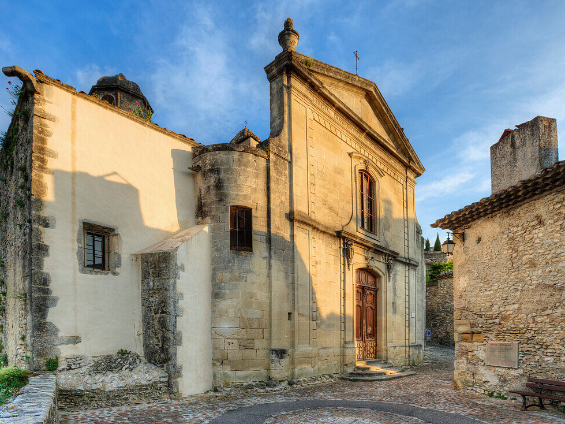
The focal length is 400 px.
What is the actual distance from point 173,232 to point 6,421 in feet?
17.9

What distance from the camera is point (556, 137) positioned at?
10700 mm

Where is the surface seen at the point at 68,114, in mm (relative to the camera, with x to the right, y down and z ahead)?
(-3927, -1795, 7338)

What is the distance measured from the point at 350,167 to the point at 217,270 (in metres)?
6.04

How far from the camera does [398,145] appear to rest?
15938 millimetres

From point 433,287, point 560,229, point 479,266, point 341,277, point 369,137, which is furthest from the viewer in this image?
point 433,287

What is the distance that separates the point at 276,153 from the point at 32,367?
21.2 ft

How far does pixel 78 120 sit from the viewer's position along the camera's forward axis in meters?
7.47

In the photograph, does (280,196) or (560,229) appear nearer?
(560,229)

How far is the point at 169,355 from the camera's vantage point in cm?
735

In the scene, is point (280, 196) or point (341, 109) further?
point (341, 109)

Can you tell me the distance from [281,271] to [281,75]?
505 centimetres

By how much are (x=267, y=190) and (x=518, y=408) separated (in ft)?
20.8

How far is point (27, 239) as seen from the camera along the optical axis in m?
6.74

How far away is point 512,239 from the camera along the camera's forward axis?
7823 millimetres

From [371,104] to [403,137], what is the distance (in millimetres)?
2197

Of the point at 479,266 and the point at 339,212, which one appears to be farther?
the point at 339,212

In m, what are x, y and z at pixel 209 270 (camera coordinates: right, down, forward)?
(-1.58, 1.25, 8.64)

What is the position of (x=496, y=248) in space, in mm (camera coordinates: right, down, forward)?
(4315, 740, 8200)

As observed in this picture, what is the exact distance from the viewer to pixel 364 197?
13437 mm

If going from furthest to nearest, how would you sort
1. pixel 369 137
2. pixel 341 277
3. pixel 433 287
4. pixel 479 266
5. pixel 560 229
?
pixel 433 287 → pixel 369 137 → pixel 341 277 → pixel 479 266 → pixel 560 229

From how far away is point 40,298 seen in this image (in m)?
6.44

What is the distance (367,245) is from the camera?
41.3ft
